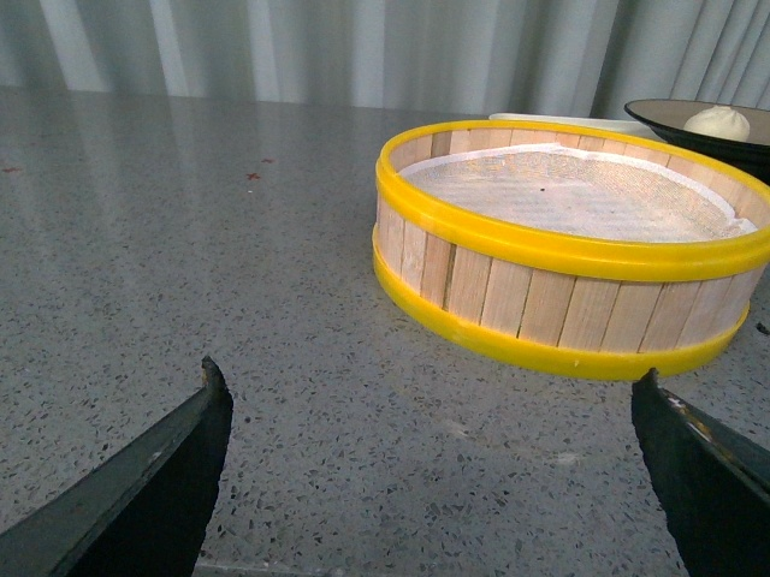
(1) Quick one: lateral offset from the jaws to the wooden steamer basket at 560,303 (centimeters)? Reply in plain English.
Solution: The lateral move that lines the hand up with the wooden steamer basket at 560,303 is 6.6 centimeters to the right.
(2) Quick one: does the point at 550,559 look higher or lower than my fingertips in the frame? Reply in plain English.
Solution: In the frame, the point at 550,559 appears lower than the fingertips.
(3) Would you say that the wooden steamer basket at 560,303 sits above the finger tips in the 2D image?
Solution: Yes.
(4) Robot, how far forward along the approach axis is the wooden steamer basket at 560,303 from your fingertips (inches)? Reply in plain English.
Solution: Along where the gripper points, the separation between its tips and the wooden steamer basket at 560,303 is 3.8 inches.
